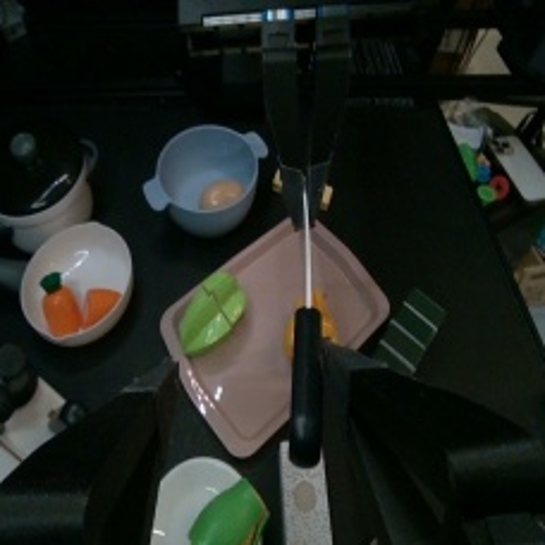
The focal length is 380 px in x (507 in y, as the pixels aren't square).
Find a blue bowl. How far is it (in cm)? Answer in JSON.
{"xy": [211, 173], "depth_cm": 47.3}
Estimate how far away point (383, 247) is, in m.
0.435
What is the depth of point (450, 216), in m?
0.458
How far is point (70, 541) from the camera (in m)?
0.069
